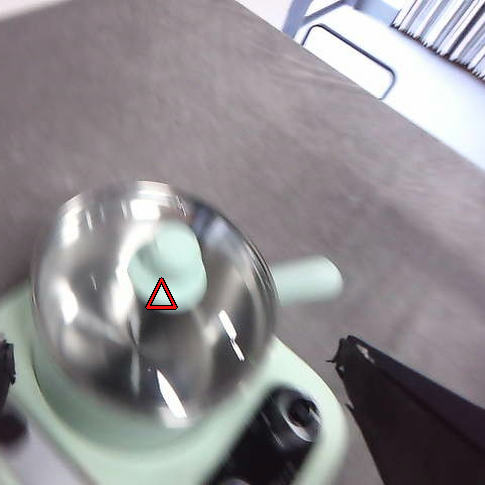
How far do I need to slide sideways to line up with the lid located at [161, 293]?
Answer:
Roughly 11 mm left.
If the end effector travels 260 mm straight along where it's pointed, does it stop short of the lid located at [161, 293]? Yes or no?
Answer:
no
